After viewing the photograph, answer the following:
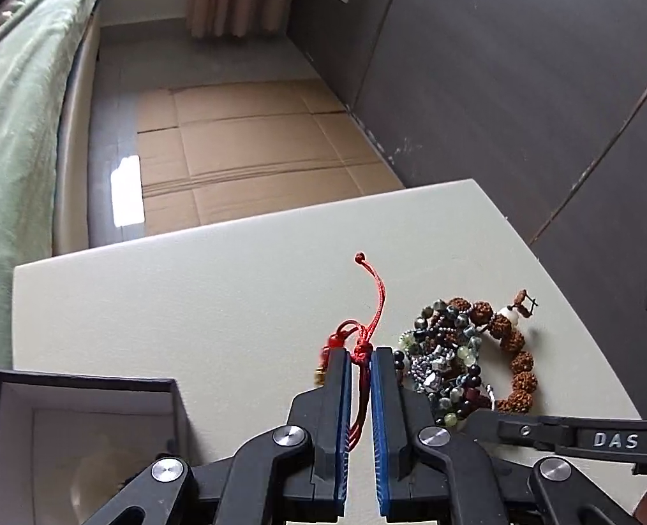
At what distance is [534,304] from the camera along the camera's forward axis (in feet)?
0.959

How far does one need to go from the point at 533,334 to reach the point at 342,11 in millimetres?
1254

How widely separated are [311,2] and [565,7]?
1.104 metres

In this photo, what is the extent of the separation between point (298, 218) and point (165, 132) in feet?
2.928

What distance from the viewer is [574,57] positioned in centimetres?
52.1

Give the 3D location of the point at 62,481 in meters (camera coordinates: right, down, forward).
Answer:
(-0.148, 0.120, 0.157)

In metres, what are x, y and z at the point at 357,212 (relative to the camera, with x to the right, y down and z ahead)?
(0.029, -0.043, 0.332)

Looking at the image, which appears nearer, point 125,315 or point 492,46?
point 125,315

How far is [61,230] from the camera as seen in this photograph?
0.454m

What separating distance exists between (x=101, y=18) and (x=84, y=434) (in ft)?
5.418

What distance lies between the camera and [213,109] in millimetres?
1122

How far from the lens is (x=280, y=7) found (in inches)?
54.28

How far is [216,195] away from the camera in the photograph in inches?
35.97

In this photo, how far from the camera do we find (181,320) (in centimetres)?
24.1

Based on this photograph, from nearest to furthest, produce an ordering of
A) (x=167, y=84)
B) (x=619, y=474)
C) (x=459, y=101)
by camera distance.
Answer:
(x=619, y=474), (x=459, y=101), (x=167, y=84)

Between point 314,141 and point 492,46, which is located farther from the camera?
point 314,141

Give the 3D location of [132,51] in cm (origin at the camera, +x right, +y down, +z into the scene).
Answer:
(-78.3, -83.2, 127.2)

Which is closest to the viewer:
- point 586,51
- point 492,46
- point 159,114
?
point 586,51

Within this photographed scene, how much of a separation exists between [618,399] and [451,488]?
31.6 cm

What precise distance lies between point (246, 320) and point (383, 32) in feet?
3.405

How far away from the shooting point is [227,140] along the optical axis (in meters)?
1.044

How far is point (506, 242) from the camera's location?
346mm

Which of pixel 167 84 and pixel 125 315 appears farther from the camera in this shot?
pixel 167 84
